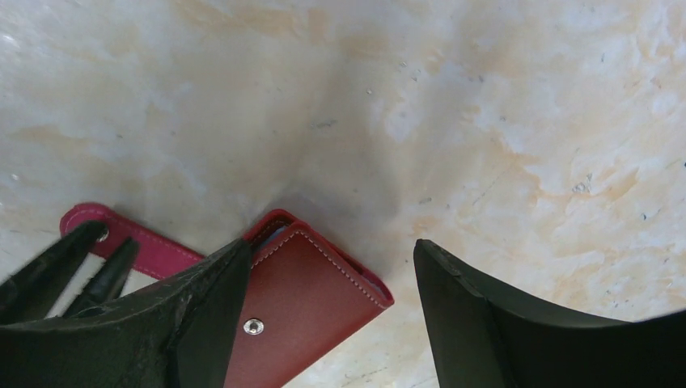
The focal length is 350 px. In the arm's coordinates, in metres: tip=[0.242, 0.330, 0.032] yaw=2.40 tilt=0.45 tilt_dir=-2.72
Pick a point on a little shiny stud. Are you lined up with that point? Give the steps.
Little shiny stud: at (254, 326)
Spot straight below the gripper: (333, 244)
Offset right in the picture ≈ -0.036 m
Offset up in the picture ≈ -0.040 m
Picture right, in the arm's axes = (cos(yaw), sin(yaw)) = (cos(2.40), sin(2.40)) = (-0.737, 0.675)
Picture up, in the arm's axes = (-sin(yaw), cos(yaw)) = (-0.675, -0.737)
Move = offset right * picture right + offset up * picture up = -0.036 * (-0.737, 0.675) + (-0.040) * (-0.675, -0.737) = (0.054, 0.005) m
Target = tip + move = (0.242, 0.330) + (0.054, 0.005) = (0.296, 0.335) m
Length of the move = sqrt(0.054^2 + 0.005^2) = 0.054 m
Lined up (within 0.02 m)? 0.054 >= 0.02, so no
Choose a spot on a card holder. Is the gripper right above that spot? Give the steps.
Card holder: at (311, 296)
Spot straight below the gripper: (333, 244)
Offset right in the picture ≈ -0.010 m
Offset up in the picture ≈ -0.024 m
Picture right, in the arm's axes = (cos(yaw), sin(yaw)) = (cos(2.40), sin(2.40)) = (-0.737, 0.675)
Picture up, in the arm's axes = (-sin(yaw), cos(yaw)) = (-0.675, -0.737)
Move = offset right * picture right + offset up * picture up = -0.010 * (-0.737, 0.675) + (-0.024) * (-0.675, -0.737) = (0.024, 0.011) m
Target = tip + move = (0.242, 0.330) + (0.024, 0.011) = (0.266, 0.341) m
Length of the move = sqrt(0.024^2 + 0.011^2) = 0.026 m
Lined up (within 0.02 m)? 0.026 >= 0.02, so no
